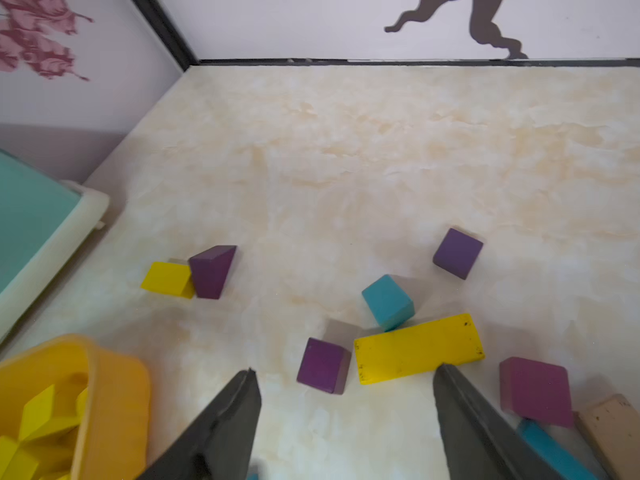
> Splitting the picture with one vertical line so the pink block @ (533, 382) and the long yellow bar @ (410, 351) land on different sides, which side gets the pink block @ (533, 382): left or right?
right
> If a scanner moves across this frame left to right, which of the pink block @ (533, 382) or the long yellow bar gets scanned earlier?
the long yellow bar
